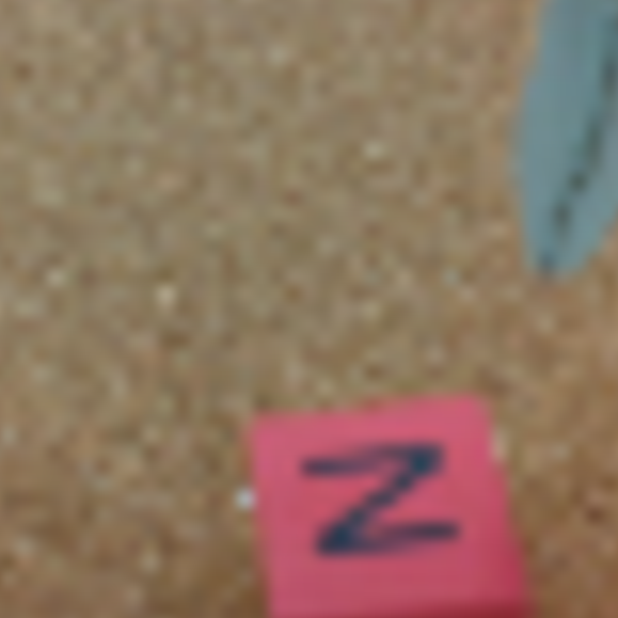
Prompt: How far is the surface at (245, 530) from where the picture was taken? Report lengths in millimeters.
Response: 275 mm.

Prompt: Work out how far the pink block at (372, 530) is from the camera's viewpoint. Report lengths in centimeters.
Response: 23.5 cm.

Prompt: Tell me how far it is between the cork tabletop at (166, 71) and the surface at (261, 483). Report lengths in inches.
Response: 4.9 in.

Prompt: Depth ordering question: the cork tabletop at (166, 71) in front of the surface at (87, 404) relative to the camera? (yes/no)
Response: No.

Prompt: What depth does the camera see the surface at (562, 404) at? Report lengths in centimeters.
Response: 28.8 cm.

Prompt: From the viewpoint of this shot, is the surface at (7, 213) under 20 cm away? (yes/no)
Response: No.

